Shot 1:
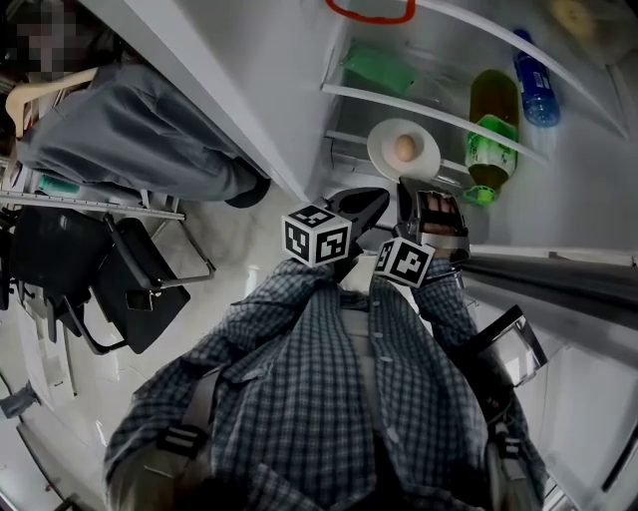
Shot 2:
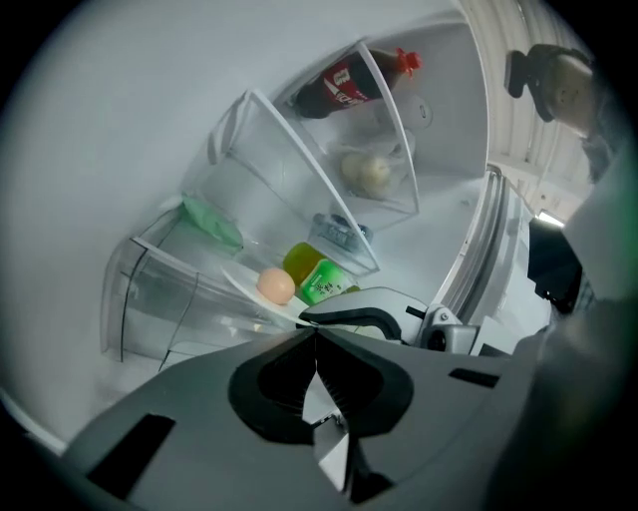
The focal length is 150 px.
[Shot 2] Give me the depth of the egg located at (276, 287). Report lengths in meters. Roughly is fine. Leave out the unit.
0.17

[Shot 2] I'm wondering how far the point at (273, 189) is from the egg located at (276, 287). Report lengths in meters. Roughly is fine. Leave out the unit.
0.34

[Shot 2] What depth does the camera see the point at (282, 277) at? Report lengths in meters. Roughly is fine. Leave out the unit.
0.17

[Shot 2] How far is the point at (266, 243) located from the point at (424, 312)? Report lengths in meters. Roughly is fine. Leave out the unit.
0.44

